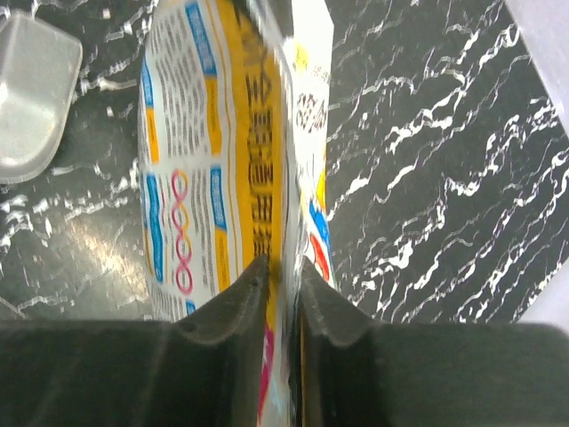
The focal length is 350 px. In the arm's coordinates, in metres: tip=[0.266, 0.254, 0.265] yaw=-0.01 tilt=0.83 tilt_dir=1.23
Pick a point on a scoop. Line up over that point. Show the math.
Scoop: at (40, 57)
Spot straight below the gripper: (208, 214)
Gap right in the picture ≈ -0.143 m
Gap up in the picture ≈ 0.143 m
Picture right, in the arm's axes = (cos(yaw), sin(yaw)) = (cos(-0.01), sin(-0.01)) = (1.000, -0.010)
Picture up, in the arm's axes = (-sin(yaw), cos(yaw)) = (0.010, 1.000)
Move = gap right · picture right + gap up · picture up = -0.143 · (1.000, -0.010) + 0.143 · (0.010, 1.000) = (-0.142, 0.144) m
Goal = tip + move = (0.266, 0.254) + (-0.142, 0.144) = (0.124, 0.398) m
Length of the move = √((-0.142)² + 0.144²) = 0.202 m
Already lined up (within 0.02 m)? 0.202 ≥ 0.02, so no
